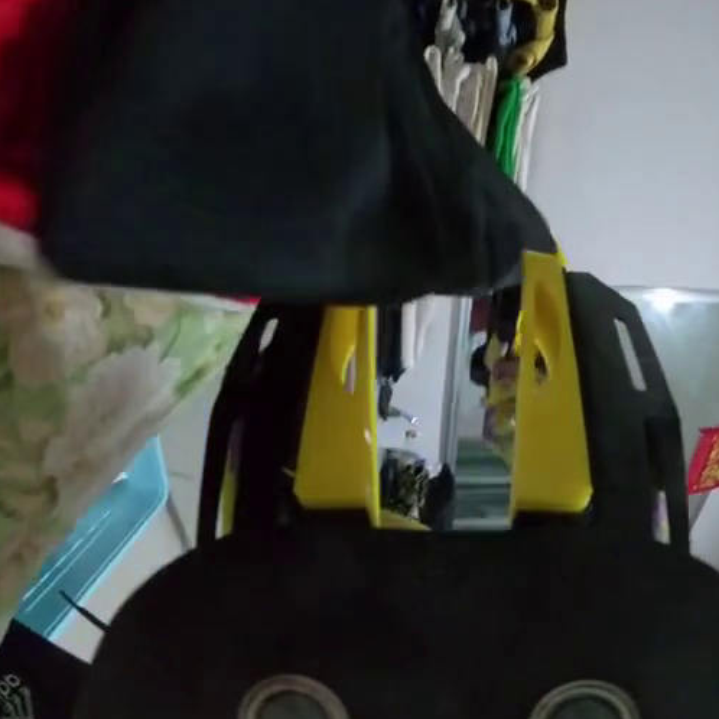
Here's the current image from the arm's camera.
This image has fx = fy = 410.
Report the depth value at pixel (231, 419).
Depth: 8.7 cm.
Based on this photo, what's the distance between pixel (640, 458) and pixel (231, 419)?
Somewhere around 8.1 cm.
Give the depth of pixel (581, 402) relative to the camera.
Estimated at 7.3 cm.
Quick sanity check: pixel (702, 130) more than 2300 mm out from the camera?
nope
